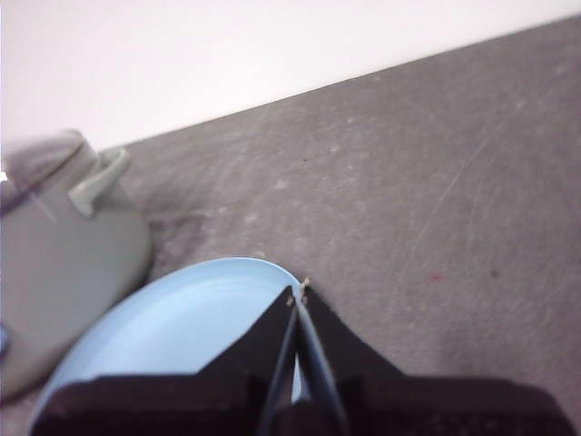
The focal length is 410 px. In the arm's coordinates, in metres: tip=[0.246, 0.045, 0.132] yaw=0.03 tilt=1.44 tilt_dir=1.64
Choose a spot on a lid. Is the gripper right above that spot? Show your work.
Lid: pixel (33, 158)
Spot straight below the gripper: below the picture
Gap right in the picture: about -0.285 m
Gap up in the picture: about 0.303 m
Picture right, in the arm's axes = (cos(yaw), sin(yaw)) = (cos(0.03), sin(0.03)) = (1.000, 0.030)
Picture up, in the arm's axes = (-sin(yaw), cos(yaw)) = (-0.030, 1.000)
Move = gap right * picture right + gap up * picture up = -0.285 * (1.000, 0.030) + 0.303 * (-0.030, 1.000) = (-0.294, 0.294) m
New position = tip + move = (0.246, 0.045) + (-0.294, 0.294) = (-0.048, 0.339) m
Length of the move = sqrt((-0.294)^2 + 0.294^2) = 0.416 m
Lined up (within 0.02 m)? 0.416 >= 0.02, so no
